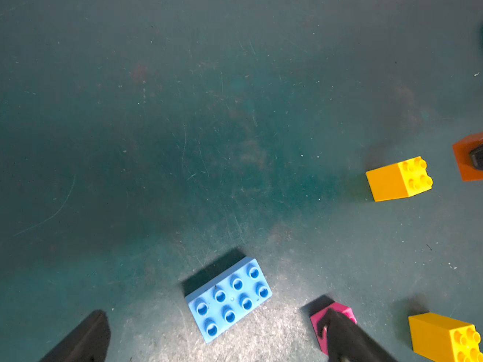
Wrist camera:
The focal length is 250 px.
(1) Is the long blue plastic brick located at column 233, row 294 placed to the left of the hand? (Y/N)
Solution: N
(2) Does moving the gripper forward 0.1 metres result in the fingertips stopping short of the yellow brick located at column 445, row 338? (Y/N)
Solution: N
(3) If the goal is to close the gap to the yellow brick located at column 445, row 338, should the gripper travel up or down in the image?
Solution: down
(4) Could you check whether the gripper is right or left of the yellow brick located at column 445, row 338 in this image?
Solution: left
